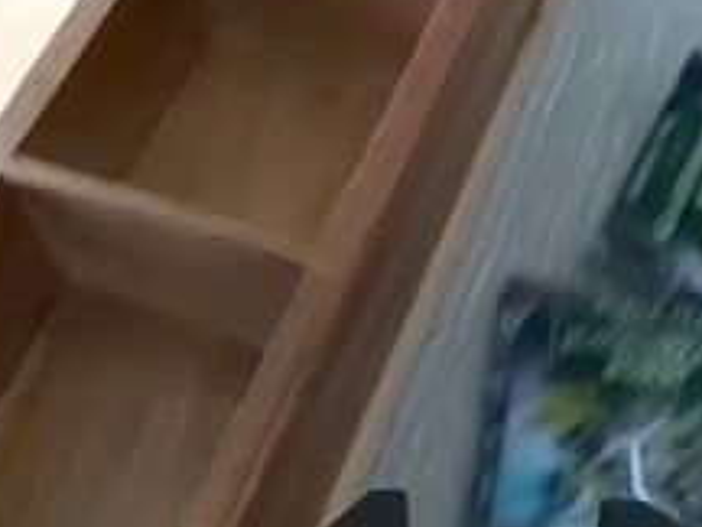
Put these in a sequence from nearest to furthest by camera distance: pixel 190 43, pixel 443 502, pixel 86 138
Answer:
pixel 443 502
pixel 86 138
pixel 190 43

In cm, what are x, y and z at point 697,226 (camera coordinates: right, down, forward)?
(7.9, -0.8, 23.8)

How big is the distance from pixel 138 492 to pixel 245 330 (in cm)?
4.0

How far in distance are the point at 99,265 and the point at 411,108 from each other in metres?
0.07

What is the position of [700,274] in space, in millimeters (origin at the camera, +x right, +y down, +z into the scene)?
(78, 3, 231)

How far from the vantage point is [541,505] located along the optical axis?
8.08 inches

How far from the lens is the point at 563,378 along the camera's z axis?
22.0cm

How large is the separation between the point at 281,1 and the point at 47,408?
0.11 m

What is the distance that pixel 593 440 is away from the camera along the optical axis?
0.21 metres

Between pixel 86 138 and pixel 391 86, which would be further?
pixel 391 86

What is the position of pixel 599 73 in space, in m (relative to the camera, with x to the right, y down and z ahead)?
(0.063, -0.047, 0.266)

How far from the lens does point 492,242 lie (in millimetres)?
242

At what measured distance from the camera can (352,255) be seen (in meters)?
0.19

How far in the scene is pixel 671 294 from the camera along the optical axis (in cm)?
22.9

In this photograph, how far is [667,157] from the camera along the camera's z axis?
24.8 centimetres

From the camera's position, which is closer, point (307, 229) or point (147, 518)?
point (147, 518)

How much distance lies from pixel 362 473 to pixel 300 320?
4.5 cm

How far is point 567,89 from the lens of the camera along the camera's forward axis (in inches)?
10.40

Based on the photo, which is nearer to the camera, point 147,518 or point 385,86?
point 147,518

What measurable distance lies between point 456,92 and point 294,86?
0.186 ft

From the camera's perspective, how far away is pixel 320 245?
0.19 meters

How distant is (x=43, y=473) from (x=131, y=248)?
51 millimetres

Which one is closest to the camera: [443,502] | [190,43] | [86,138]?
[443,502]
